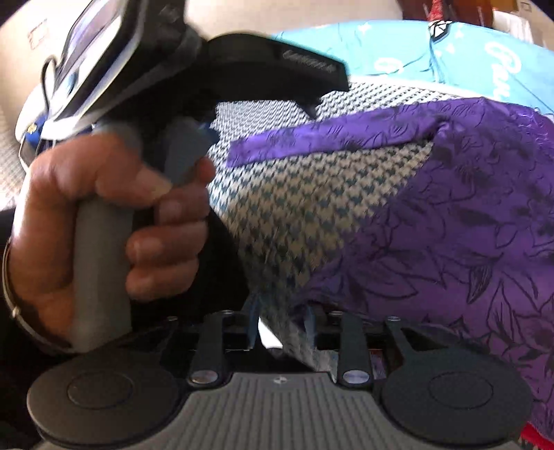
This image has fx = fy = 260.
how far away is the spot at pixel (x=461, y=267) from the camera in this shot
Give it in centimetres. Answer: Depth: 15.7 centimetres.
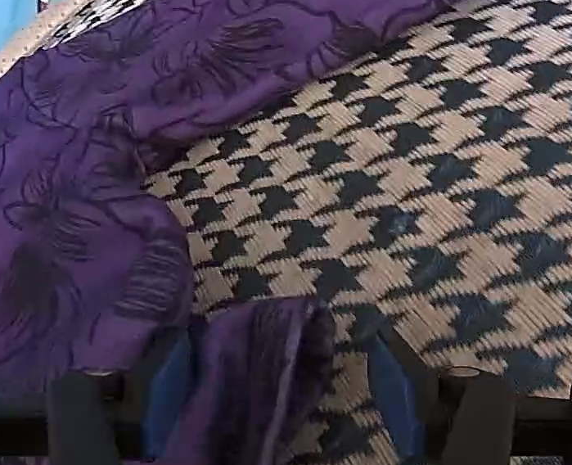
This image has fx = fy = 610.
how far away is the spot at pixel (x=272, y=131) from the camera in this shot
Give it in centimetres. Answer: Depth: 24.2 centimetres.
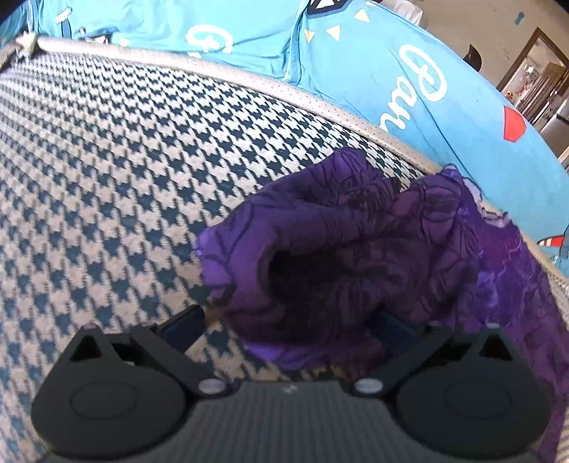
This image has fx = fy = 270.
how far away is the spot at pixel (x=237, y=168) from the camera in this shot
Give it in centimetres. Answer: Depth: 21.8 centimetres.
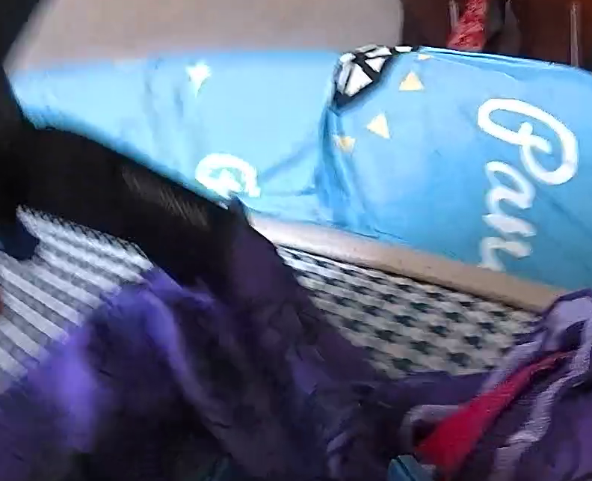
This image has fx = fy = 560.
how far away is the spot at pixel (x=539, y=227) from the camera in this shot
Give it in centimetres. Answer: Depth: 38.8 centimetres.
